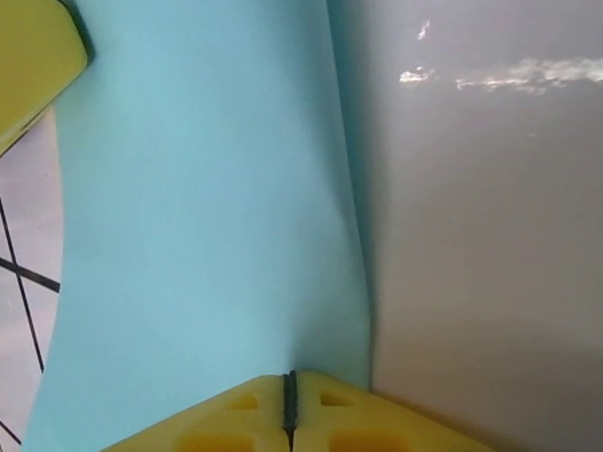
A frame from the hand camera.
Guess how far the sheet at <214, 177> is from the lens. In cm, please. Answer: 9.1 centimeters
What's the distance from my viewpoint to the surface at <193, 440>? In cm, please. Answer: 7.0 centimeters
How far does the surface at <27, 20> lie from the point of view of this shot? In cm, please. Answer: 9.7 centimeters
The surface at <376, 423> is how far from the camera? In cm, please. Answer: 7.3 centimeters
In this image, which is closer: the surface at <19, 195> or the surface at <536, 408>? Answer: The surface at <536, 408>
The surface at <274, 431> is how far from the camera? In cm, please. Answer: 7.1 centimeters
